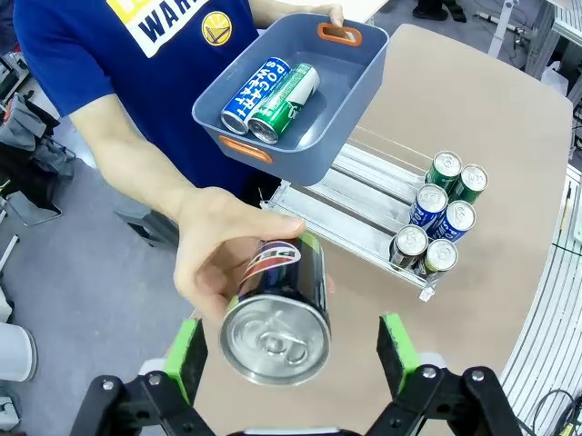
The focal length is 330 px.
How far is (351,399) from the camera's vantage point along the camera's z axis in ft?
1.745

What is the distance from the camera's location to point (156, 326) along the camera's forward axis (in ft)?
5.051

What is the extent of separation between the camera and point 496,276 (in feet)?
1.850

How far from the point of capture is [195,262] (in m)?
0.259

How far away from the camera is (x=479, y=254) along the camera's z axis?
0.587m

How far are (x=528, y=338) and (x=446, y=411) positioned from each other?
0.759 metres

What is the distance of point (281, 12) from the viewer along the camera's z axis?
556 mm

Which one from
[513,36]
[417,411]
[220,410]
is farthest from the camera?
[513,36]

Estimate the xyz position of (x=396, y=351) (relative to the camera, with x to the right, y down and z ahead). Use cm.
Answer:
(4.5, 5.6, 12.9)

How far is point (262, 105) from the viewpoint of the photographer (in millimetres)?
441

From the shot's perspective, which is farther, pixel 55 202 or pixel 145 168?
pixel 55 202

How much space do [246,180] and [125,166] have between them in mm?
459

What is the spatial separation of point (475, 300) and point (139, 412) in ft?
2.054

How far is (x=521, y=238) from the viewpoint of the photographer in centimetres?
58.0

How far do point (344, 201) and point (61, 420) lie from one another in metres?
2.108

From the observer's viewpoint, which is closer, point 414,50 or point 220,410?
point 220,410

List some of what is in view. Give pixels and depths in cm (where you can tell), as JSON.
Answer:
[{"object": "blue-white can", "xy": [255, 94], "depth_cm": 45.8}, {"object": "green can", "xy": [284, 102], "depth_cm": 44.2}, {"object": "dark can", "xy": [277, 310]}]

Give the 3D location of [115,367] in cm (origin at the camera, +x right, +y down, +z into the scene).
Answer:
(-96.0, 79.9, 147.4)
